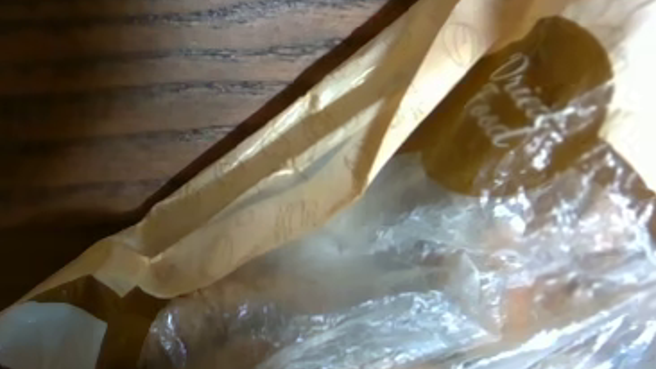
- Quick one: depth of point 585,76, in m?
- 0.100 m
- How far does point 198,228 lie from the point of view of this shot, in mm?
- 92 mm
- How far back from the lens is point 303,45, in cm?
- 9.4 cm
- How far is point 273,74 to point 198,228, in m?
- 0.027 m
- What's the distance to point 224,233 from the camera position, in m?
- 0.092 m
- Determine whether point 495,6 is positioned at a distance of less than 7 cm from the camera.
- no
